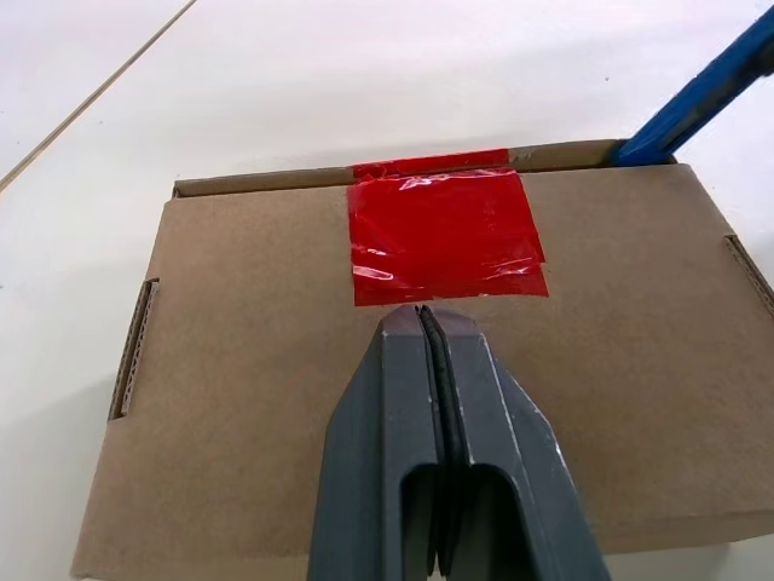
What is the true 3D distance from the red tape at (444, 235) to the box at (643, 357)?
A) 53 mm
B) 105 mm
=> A)
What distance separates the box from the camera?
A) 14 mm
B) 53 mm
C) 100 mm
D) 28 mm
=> C)
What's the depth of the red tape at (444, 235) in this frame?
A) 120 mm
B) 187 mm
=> A)
